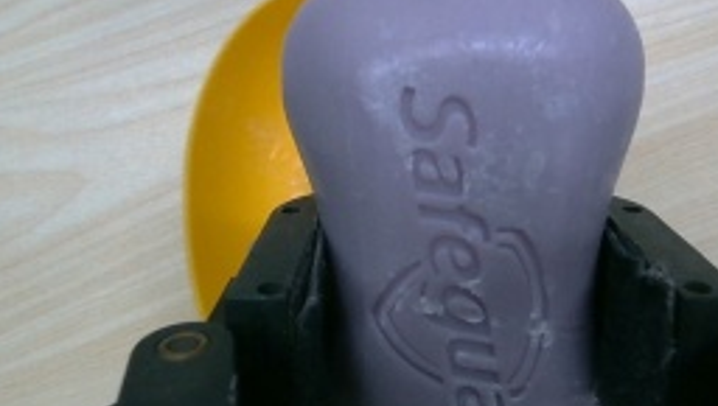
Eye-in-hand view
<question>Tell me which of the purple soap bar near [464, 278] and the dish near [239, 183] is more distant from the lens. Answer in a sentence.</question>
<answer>Between the purple soap bar near [464, 278] and the dish near [239, 183], the one lying at greater depth is the dish.</answer>
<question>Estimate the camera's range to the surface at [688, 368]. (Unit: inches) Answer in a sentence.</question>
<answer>Seen from the camera, the surface at [688, 368] lies at a depth of 2.7 inches.</answer>
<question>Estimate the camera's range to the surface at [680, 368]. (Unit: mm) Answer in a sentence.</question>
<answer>The distance between the lens and the surface at [680, 368] is 69 millimeters.</answer>
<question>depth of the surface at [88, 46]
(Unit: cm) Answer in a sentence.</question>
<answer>In camera coordinates, the surface at [88, 46] has a depth of 20.9 centimeters.</answer>
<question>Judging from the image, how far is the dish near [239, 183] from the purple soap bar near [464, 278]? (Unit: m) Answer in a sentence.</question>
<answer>The straight-line distance between the dish near [239, 183] and the purple soap bar near [464, 278] is 0.094 meters.</answer>
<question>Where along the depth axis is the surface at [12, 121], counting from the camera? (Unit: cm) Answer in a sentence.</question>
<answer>Along the camera's viewing axis, the surface at [12, 121] is 21.1 centimeters out.</answer>
